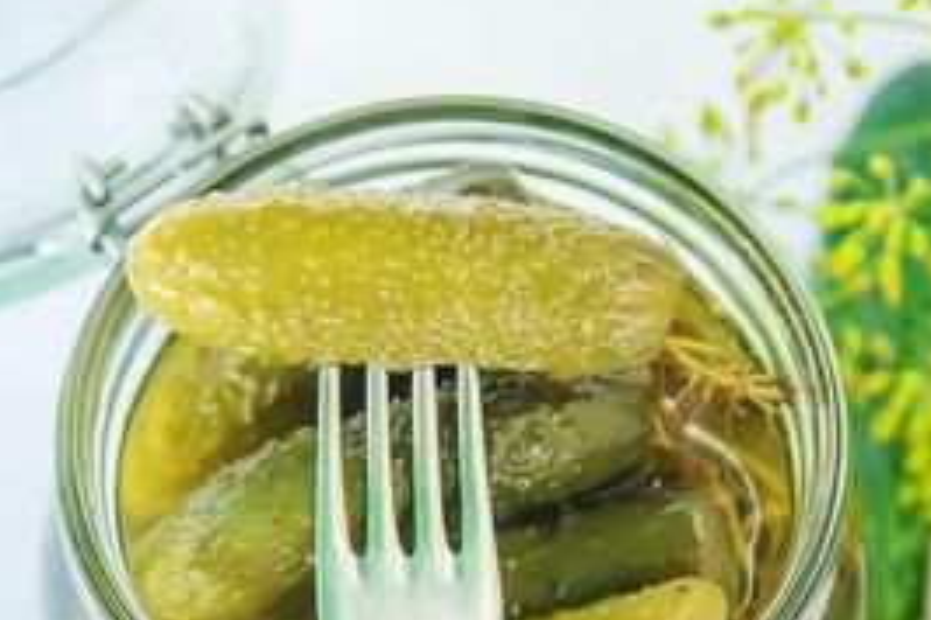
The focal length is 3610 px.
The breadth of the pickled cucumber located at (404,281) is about 2.2 centimeters.
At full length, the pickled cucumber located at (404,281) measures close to 7.1 centimeters.
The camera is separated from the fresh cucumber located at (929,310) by 58.0 centimeters.
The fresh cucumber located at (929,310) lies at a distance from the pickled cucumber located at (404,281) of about 13.7 centimeters.
